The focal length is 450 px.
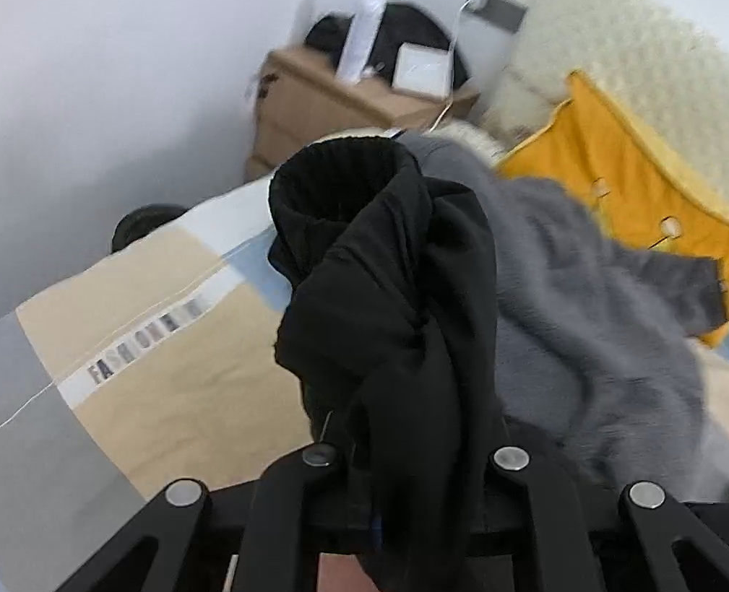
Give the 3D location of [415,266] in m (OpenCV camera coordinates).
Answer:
(0.011, -0.006, 0.097)

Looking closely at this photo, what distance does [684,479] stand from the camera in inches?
14.97

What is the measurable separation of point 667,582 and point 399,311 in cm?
7.2

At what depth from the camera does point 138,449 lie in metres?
0.341

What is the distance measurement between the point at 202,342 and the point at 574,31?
0.949 meters

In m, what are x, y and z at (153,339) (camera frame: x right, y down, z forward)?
(-0.215, 0.047, 0.417)

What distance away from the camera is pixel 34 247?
76.6 cm

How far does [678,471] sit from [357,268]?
0.490m

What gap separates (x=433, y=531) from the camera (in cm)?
7.2

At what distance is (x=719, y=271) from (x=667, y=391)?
394mm

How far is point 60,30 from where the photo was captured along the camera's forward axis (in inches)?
20.55

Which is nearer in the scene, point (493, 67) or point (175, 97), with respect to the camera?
point (175, 97)

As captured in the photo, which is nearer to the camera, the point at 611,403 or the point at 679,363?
the point at 611,403

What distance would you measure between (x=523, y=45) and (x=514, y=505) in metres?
1.067

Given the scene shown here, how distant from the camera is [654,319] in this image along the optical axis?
20.98 inches

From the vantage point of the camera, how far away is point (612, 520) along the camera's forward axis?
6.2 cm

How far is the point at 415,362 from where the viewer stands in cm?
8.7

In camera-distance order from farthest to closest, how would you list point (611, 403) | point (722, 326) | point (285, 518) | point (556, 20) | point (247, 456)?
1. point (556, 20)
2. point (722, 326)
3. point (611, 403)
4. point (247, 456)
5. point (285, 518)

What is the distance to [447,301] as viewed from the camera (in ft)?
0.302

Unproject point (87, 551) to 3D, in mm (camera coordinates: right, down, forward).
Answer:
(-229, 210, 265)

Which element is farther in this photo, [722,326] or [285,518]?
[722,326]

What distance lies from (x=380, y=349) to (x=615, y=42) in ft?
3.292

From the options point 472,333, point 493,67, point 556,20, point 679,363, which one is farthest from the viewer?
point 493,67
